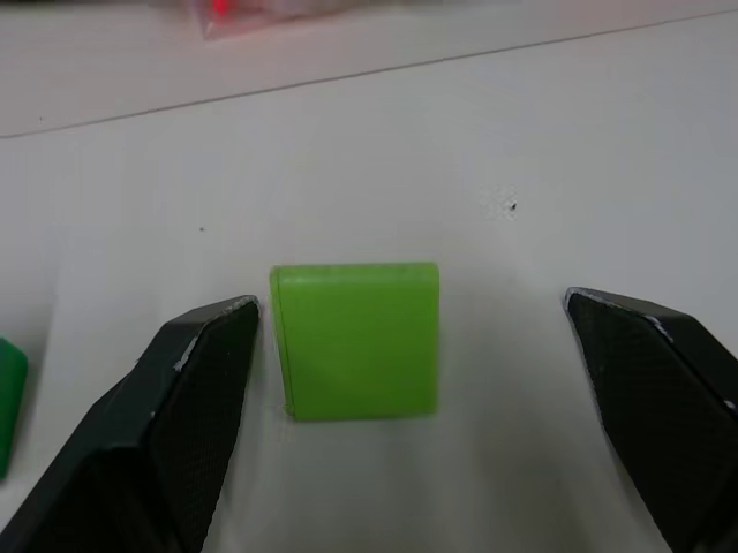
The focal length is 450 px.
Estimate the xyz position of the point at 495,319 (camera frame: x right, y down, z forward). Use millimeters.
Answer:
(28, 10, 100)

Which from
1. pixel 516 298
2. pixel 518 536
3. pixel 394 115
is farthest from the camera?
pixel 394 115

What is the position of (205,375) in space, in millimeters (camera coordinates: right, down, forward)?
(-26, 16, 70)

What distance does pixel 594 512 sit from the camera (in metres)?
0.080

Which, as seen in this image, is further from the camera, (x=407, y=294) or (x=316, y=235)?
(x=316, y=235)

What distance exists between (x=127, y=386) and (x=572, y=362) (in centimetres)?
8.5

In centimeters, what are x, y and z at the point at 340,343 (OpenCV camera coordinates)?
(-0.5, 1.3, 8.6)

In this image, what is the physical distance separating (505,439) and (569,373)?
0.067 feet

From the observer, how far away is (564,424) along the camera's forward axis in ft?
0.294

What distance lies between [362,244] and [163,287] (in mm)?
48

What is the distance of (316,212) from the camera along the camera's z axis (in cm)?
11.7

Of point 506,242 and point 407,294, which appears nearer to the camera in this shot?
point 407,294

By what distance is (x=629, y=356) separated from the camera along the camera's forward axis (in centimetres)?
7.7

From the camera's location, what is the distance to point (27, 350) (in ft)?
0.321

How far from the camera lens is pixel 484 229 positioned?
0.370ft

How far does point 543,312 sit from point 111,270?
101mm

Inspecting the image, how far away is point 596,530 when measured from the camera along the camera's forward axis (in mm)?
78

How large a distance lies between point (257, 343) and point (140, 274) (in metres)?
0.035

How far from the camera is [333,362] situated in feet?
0.285

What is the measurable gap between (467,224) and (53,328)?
0.100m

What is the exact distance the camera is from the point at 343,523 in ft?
0.270

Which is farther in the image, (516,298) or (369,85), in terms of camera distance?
(369,85)

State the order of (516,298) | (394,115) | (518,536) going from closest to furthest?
(518,536), (516,298), (394,115)
